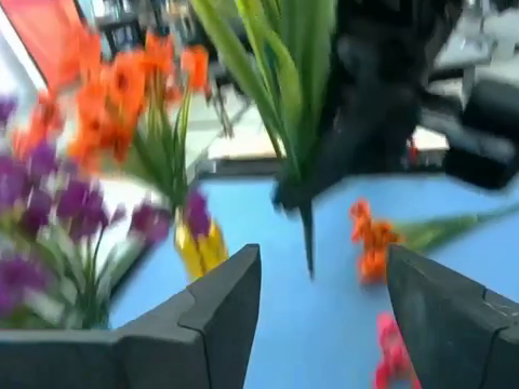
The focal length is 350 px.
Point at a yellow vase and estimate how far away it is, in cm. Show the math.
Position in the image: (201, 252)
Edges: (179, 253), (222, 235)
Apparent size = √((222 − 179)² + (253 − 235)²) = 47 px
Real size ≈ 5.9 cm
Depth = focal length × real size / apparent size = 350 × 5.9 / 47 = 43.9 cm
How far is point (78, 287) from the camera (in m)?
0.26
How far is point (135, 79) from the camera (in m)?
0.32
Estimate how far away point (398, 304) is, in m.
0.10
